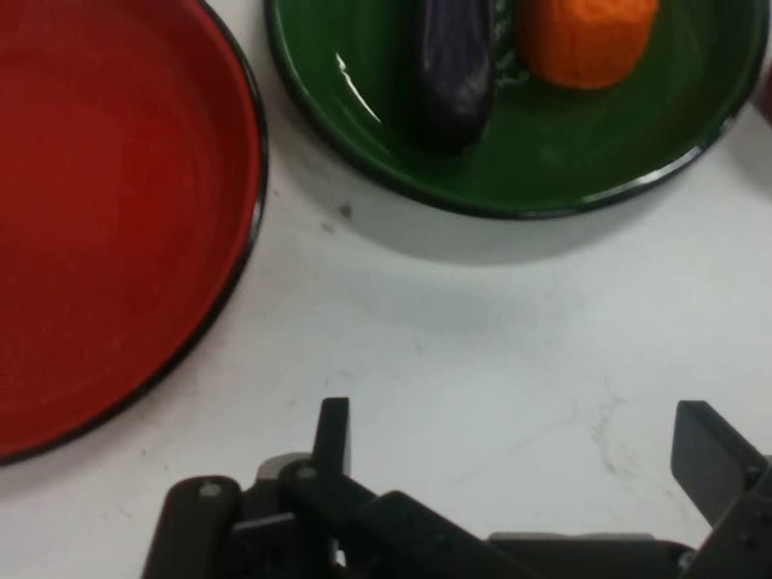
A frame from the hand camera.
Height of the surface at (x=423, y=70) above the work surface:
4.3 cm.
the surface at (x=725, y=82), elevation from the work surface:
2.5 cm.
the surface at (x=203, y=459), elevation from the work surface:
0.0 cm.
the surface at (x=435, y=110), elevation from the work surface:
3.8 cm.
